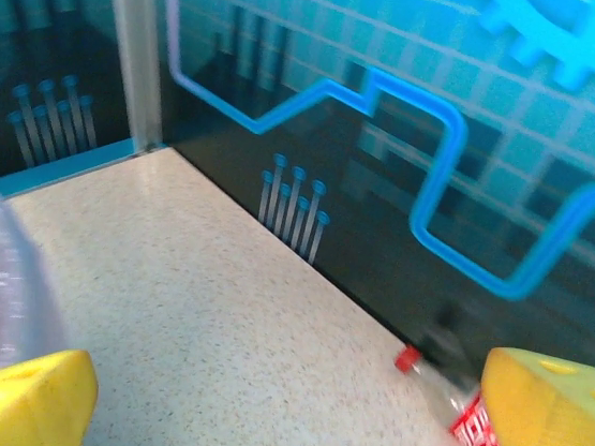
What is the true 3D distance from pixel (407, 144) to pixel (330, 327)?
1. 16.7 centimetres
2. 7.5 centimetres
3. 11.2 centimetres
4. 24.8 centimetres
4.

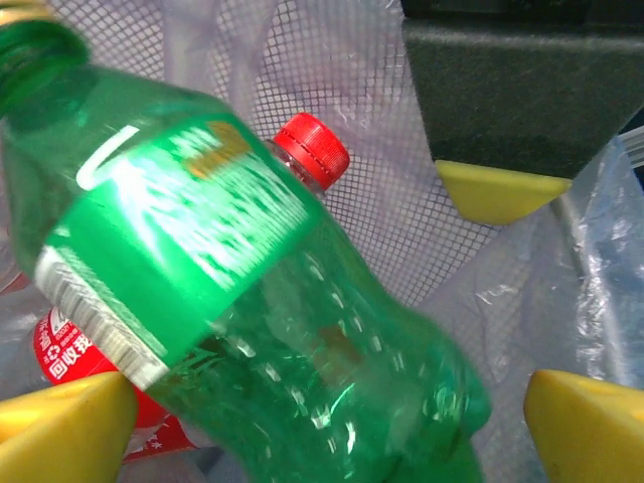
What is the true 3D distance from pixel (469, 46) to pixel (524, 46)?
1.2 centimetres

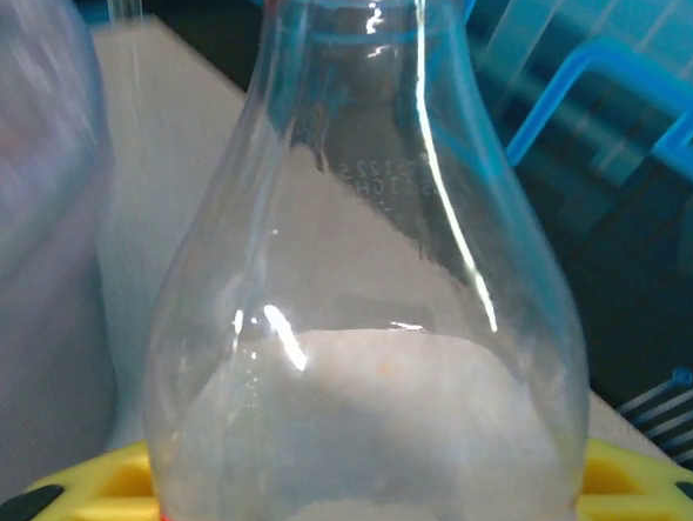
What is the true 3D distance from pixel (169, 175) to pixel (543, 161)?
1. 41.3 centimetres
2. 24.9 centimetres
1.

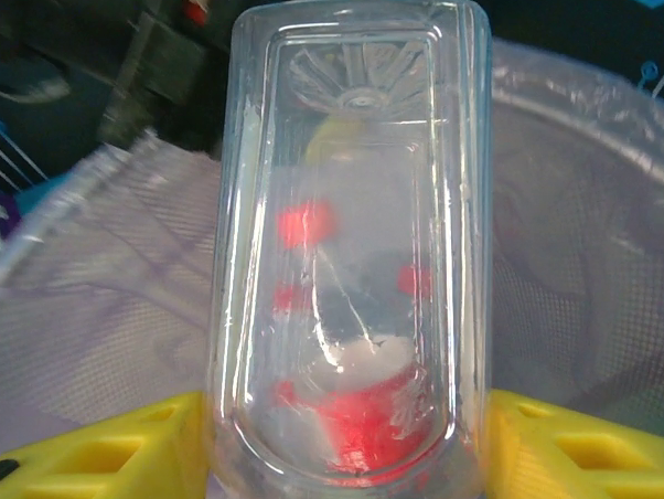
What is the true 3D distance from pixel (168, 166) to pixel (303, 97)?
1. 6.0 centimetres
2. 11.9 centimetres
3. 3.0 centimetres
2.

